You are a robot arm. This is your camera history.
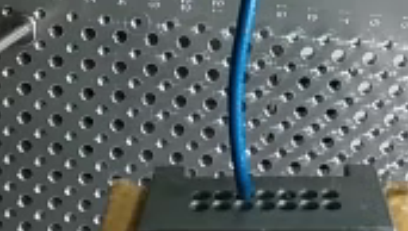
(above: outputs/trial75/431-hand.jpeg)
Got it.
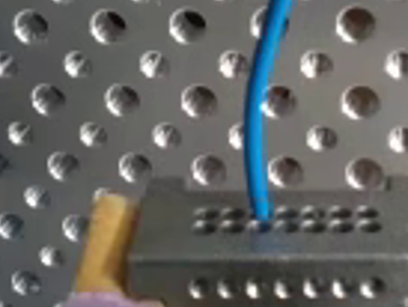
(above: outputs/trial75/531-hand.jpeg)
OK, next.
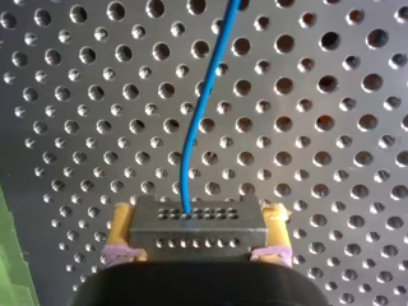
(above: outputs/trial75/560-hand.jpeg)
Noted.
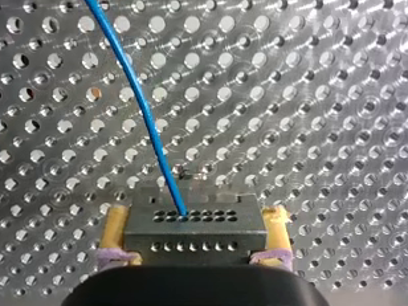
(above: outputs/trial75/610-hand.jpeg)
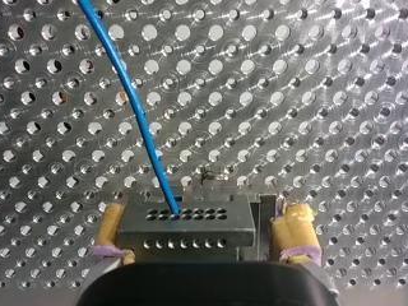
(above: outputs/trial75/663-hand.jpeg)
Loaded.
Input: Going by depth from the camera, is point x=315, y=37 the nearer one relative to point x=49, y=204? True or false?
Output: true
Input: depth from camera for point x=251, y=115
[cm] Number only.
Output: 26.6
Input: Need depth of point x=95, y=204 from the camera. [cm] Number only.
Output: 28.8
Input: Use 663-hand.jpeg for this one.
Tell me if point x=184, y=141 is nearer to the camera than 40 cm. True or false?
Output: true
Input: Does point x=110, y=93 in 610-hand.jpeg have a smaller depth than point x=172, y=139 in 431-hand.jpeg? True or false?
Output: true
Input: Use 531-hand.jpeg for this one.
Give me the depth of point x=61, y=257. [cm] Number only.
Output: 26.2
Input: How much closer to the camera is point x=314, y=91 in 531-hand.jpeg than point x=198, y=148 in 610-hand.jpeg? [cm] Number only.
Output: 6.3
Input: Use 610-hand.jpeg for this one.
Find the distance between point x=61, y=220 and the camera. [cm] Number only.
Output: 28.6
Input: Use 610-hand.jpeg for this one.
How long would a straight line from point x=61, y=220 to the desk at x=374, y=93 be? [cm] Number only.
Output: 23.3
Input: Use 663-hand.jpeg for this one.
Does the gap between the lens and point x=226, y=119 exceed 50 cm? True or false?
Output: false
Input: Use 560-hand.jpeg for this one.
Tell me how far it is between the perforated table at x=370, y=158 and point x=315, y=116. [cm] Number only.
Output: 3.8
